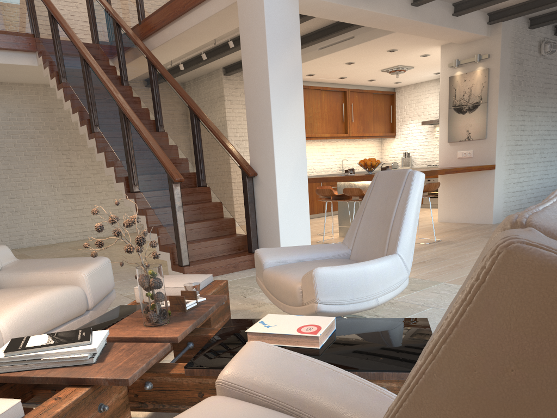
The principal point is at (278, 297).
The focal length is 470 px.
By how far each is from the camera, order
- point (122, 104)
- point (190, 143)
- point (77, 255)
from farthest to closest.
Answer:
1. point (77, 255)
2. point (190, 143)
3. point (122, 104)

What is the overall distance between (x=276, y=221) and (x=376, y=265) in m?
2.59

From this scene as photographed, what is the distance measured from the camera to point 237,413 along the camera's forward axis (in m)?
1.25

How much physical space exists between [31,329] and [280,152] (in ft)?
10.4

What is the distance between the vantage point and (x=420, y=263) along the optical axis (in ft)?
16.5

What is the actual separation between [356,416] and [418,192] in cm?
214

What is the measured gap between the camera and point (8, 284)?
10.9ft

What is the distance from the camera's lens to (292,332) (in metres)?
1.93

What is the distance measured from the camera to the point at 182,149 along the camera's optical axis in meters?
6.25

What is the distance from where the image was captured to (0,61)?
6993mm

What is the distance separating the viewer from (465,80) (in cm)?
738

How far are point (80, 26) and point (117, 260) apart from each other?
5.24 metres

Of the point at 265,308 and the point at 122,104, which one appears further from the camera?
the point at 122,104

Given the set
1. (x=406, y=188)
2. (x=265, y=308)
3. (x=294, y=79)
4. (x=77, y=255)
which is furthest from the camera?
(x=77, y=255)

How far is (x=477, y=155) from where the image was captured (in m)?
7.51

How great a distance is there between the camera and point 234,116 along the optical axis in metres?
9.40

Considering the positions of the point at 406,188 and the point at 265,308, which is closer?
the point at 406,188

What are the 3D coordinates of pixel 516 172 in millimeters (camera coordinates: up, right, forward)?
(2039, 3896, 7763)

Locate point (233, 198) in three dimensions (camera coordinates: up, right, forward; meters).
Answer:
(1.16, -0.53, 5.57)

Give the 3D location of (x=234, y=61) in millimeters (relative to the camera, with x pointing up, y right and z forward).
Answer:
(4306, -809, 8649)

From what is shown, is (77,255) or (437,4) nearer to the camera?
(437,4)

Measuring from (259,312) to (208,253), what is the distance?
185 cm

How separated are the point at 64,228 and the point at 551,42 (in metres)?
9.06
